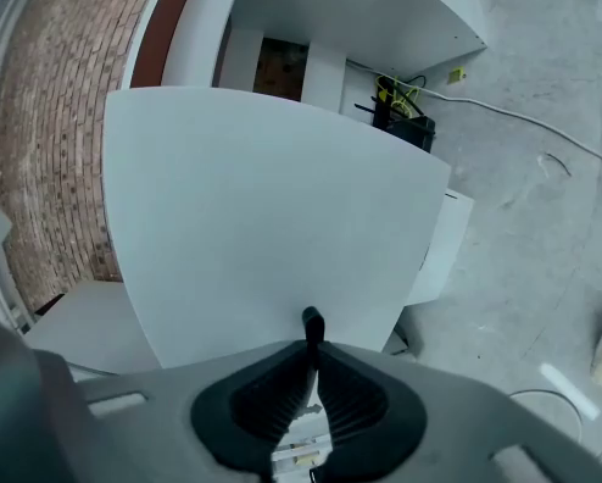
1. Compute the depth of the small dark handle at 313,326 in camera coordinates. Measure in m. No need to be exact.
About 0.10 metres from the camera.
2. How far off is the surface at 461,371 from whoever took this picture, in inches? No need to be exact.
Estimated at 15 inches.
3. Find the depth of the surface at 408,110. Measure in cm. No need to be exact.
59 centimetres, roughly.
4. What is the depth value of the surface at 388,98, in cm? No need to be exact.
70 centimetres from the camera.
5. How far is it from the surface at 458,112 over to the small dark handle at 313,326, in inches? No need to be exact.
Approximately 30 inches.
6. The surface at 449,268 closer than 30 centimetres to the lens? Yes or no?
No
